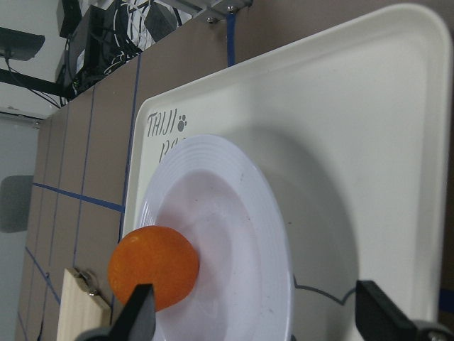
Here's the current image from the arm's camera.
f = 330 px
**Relative to my fingertips, how far to the side is the white round plate at pixel (208,193)?**
3.0 centimeters to the left.

**Relative to my fingertips, how far to the side is the orange at pixel (154,255)?**
7.2 centimeters to the left.

**Measured only along the gripper's pointing direction, how far away from the fingertips is the white round plate at pixel (208,193)?**
13.9 centimeters.

**Along the line the hand is pointing, how far ahead of the fingertips does the orange at pixel (154,255) lie?**
10.6 centimeters.

**In the picture from the camera on the wrist, what's the up/down difference between the white round plate at pixel (208,193) and the gripper's direction line?**
2.2 centimeters up.

